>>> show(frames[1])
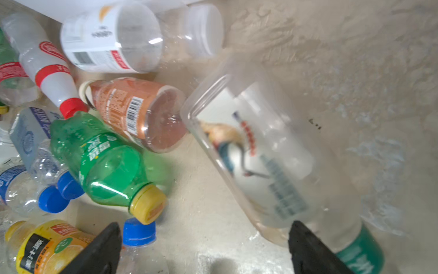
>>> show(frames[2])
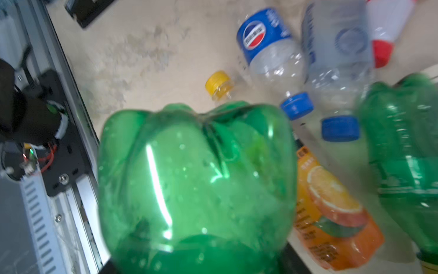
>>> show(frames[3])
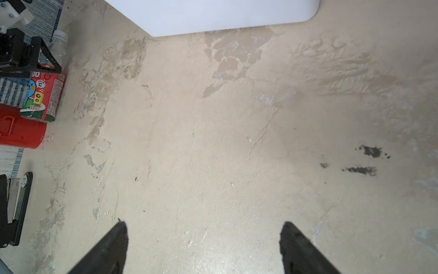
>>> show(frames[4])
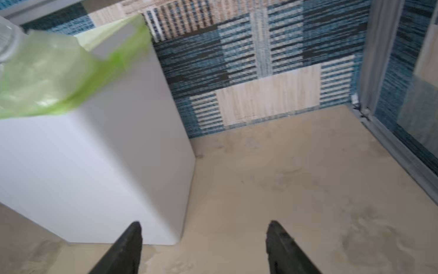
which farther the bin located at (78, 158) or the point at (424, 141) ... The point at (424, 141)
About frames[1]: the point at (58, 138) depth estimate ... 0.207 meters
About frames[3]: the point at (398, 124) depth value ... 0.182 meters
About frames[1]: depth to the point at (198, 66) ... 0.208 meters
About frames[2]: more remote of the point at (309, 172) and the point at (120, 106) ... The point at (120, 106)
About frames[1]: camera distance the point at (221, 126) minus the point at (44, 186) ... -0.121 meters
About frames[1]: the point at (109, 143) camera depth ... 0.191 meters
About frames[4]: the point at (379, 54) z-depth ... 0.425 meters
